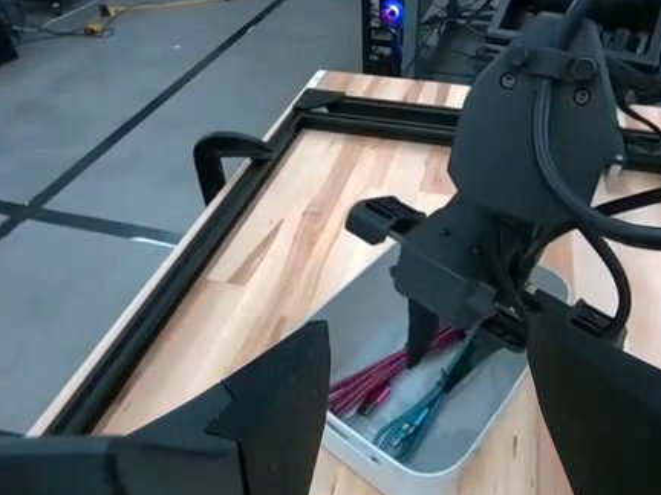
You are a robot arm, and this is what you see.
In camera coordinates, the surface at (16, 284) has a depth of 1.70 metres.
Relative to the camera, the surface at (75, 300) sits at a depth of 1.63 metres.
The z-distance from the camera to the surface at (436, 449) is 0.35 metres.
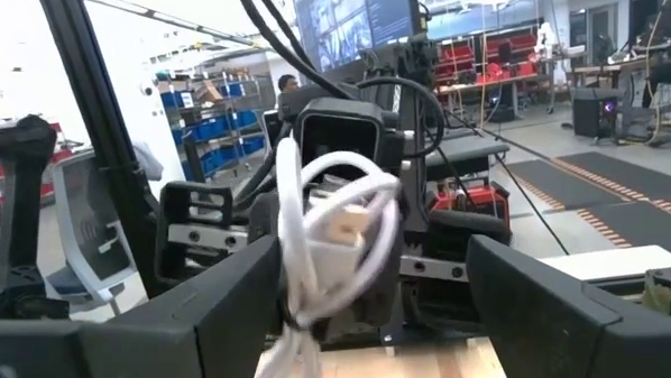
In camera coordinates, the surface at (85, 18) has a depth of 0.44 metres.
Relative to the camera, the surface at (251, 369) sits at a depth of 0.08 metres.
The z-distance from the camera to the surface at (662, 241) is 2.07 metres.
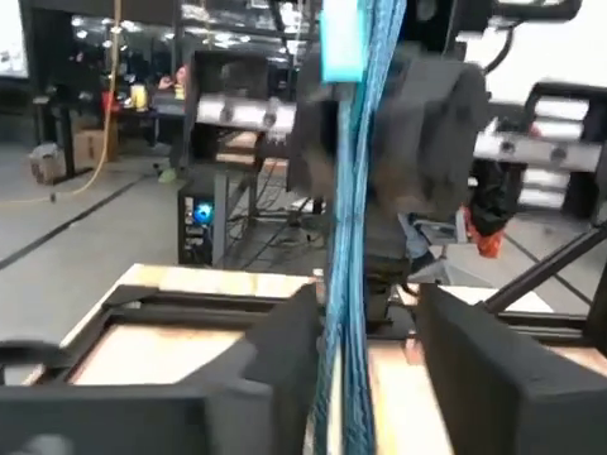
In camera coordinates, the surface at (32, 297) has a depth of 2.16 metres.
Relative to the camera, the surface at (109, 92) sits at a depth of 3.78 metres.
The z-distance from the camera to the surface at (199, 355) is 0.52 metres.
